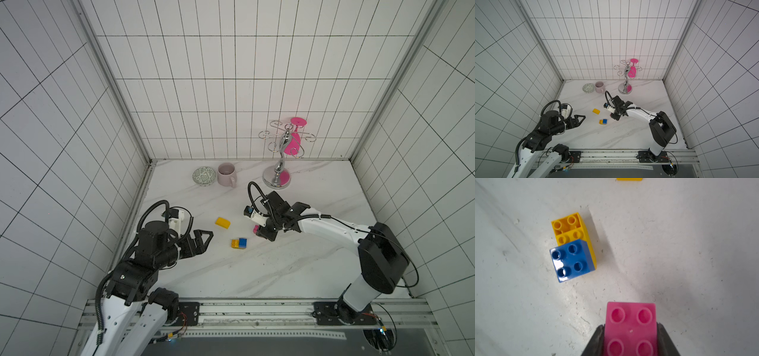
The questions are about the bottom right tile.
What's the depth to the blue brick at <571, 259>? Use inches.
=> 5.2 inches
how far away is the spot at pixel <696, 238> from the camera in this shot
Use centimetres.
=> 15.8 centimetres
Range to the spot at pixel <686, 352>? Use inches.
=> 6.5 inches
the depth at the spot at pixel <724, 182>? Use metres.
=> 0.152 metres
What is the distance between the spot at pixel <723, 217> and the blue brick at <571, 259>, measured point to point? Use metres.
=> 0.187 metres
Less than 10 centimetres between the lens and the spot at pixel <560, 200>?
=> No
